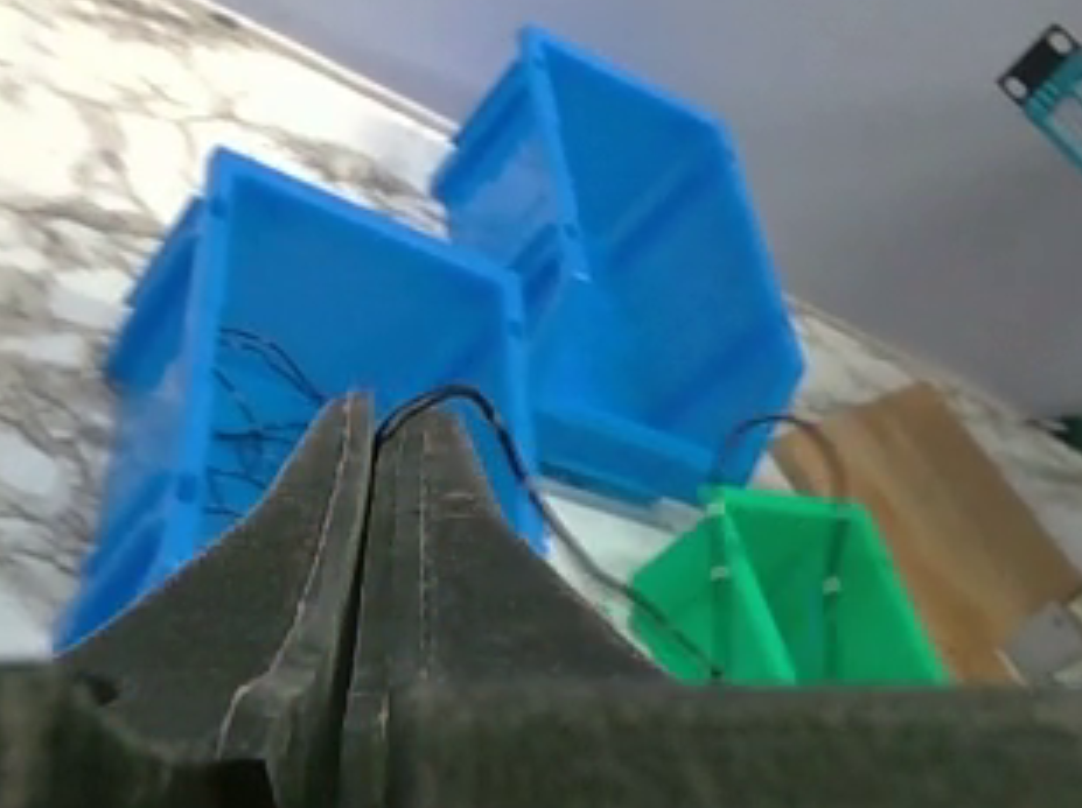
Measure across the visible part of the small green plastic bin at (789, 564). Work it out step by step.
True size ≈ 13.8 cm
Edge pixels: (632, 585), (901, 585)
Apparent size = 901 - 632 = 269 px
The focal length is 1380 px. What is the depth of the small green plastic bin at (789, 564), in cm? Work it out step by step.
Depth = focal length * true size / apparent size = 1380 * 13.8 / 269 = 70.8 cm
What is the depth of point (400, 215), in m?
0.80
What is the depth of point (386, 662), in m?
0.08
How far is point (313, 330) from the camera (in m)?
0.62
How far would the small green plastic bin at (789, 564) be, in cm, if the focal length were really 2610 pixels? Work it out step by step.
Depth = focal length * true size / apparent size = 2610 * 13.8 / 269 = 133.9 cm
